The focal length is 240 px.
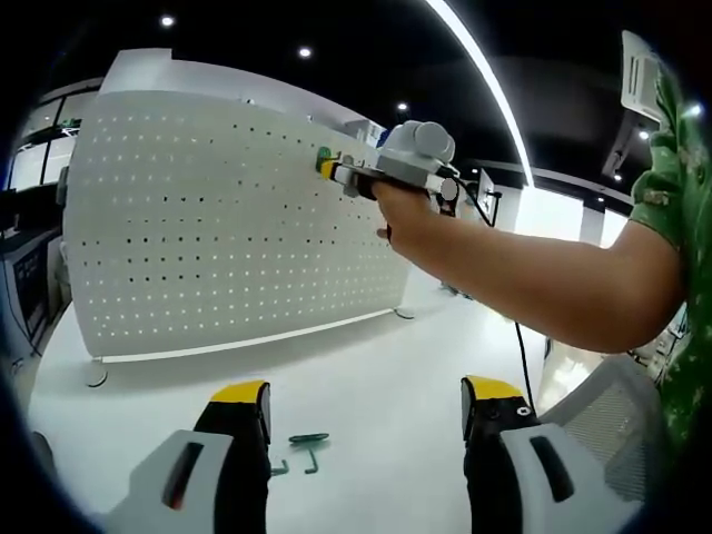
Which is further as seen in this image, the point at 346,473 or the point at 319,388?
the point at 319,388

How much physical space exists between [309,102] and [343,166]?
308.8 centimetres

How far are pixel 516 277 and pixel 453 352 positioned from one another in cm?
32.9

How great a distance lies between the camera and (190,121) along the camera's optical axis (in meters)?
0.188

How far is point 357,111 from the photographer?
3005 millimetres

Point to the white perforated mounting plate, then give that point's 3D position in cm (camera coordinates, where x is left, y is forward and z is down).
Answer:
[223,234], at (18.9, 27.7, -5.2)

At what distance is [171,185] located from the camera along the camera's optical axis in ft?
0.671

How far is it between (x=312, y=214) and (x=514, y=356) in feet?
1.788

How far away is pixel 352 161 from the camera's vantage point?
0.386 meters

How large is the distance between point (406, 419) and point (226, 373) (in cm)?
25.6

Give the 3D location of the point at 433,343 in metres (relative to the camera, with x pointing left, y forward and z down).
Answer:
(-0.157, 0.486, 0.155)

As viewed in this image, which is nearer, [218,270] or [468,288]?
[468,288]

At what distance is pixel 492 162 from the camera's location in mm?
4194

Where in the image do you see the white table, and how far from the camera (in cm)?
[367,356], 39.9 cm

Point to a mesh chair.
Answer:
(606, 406)

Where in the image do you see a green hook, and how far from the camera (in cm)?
(323,155), 34.3 cm

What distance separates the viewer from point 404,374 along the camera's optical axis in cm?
36.3

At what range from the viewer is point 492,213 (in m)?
2.100

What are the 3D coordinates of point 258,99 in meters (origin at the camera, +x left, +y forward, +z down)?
(1.204, 1.995, -2.020)

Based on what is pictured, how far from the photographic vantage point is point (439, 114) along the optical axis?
298.9 centimetres

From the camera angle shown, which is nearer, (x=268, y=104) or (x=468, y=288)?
(x=468, y=288)
